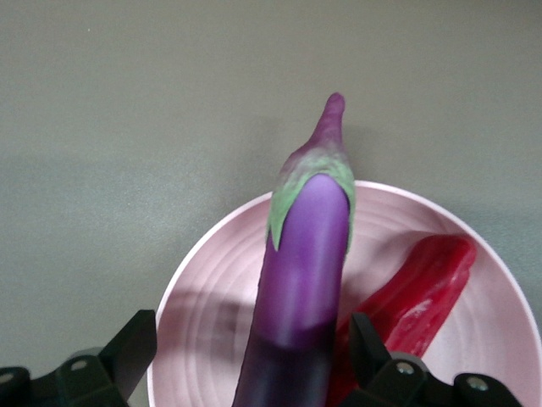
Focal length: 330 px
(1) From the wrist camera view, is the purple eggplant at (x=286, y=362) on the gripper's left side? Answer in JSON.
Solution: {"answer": false}
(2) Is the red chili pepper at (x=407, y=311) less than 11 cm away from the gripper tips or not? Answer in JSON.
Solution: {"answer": true}
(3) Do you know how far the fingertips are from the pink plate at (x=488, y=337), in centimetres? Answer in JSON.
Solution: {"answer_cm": 12.1}
